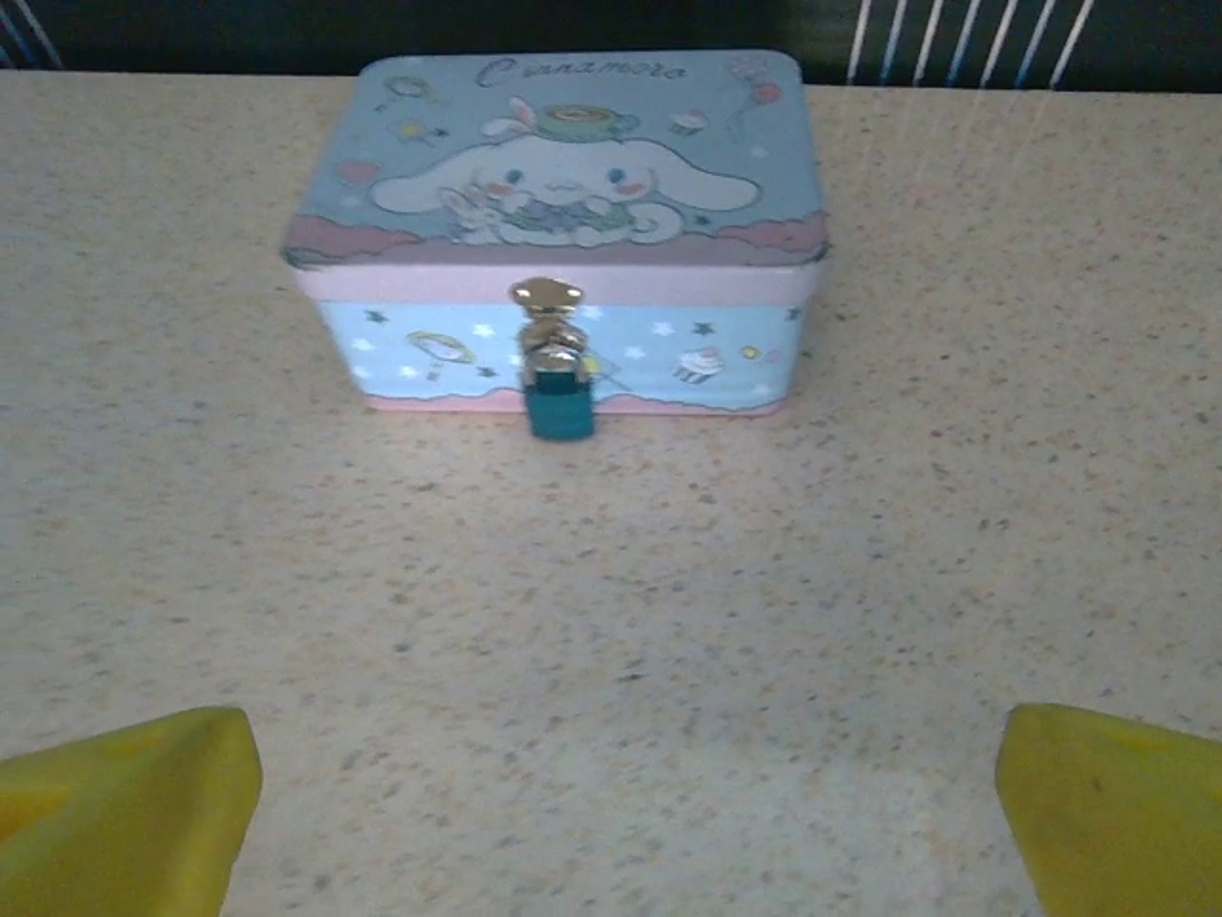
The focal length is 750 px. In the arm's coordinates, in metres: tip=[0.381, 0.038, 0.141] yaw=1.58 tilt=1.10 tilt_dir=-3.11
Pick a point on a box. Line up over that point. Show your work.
Box: at (554, 211)
Spot straight below the gripper: (640, 887)
Error right in the image ≈ -0.022 m
Error up in the image ≈ 0.184 m
Image right, in the arm's axes = (cos(yaw), sin(yaw)) = (cos(1.58), sin(1.58)) = (-0.009, 1.000)
Image up, in the arm's axes = (-sin(yaw), cos(yaw)) = (-1.000, -0.009)
Move = error right × image right + error up × image up = -0.022 × (-0.009, 1.000) + 0.184 × (-1.000, -0.009) = (-0.184, -0.024) m
Target = tip + move = (0.381, 0.038) + (-0.184, -0.024) = (0.197, 0.014) m
Distance to move = √((-0.184)² + (-0.024)²) = 0.186 m
Lined up already (within 0.02 m)? 0.186 ≥ 0.02, so no
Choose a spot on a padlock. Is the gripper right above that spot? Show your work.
Padlock: at (558, 413)
Spot straight below the gripper: (640, 887)
Error right in the image ≈ -0.026 m
Error up in the image ≈ 0.149 m
Image right, in the arm's axes = (cos(yaw), sin(yaw)) = (cos(1.58), sin(1.58)) = (-0.009, 1.000)
Image up, in the arm's axes = (-sin(yaw), cos(yaw)) = (-1.000, -0.009)
Move = error right × image right + error up × image up = -0.026 × (-0.009, 1.000) + 0.149 × (-1.000, -0.009) = (-0.149, -0.027) m
Target = tip + move = (0.381, 0.038) + (-0.149, -0.027) = (0.232, 0.011) m
Distance to move = √((-0.149)² + (-0.027)²) = 0.151 m
Lined up (within 0.02 m)? 0.151 ≥ 0.02, so no
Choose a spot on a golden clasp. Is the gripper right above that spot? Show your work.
Golden clasp: at (548, 306)
Spot straight below the gripper: (640, 887)
Error right in the image ≈ -0.025 m
Error up in the image ≈ 0.155 m
Image right, in the arm's axes = (cos(yaw), sin(yaw)) = (cos(1.58), sin(1.58)) = (-0.009, 1.000)
Image up, in the arm's axes = (-sin(yaw), cos(yaw)) = (-1.000, -0.009)
Move = error right × image right + error up × image up = -0.025 × (-0.009, 1.000) + 0.155 × (-1.000, -0.009) = (-0.155, -0.026) m
Target = tip + move = (0.381, 0.038) + (-0.155, -0.026) = (0.226, 0.012) m
Distance to move = √((-0.155)² + (-0.026)²) = 0.157 m
Lined up (within 0.02 m)? 0.157 ≥ 0.02, so no
